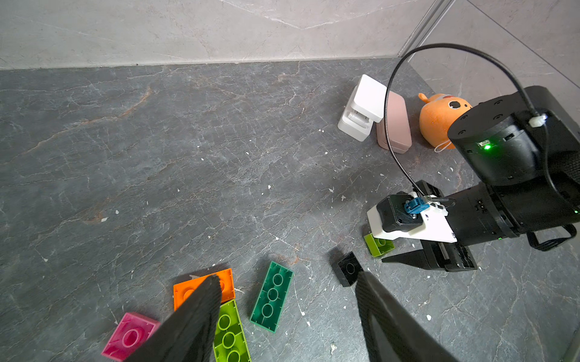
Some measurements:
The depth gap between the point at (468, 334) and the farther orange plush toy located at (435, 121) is 141 millimeters.
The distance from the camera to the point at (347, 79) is 537 millimeters.
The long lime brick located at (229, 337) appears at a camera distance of 215 millimeters.
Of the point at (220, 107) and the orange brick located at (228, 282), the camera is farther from the point at (220, 107).
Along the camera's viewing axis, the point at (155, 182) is 288 millimeters out.
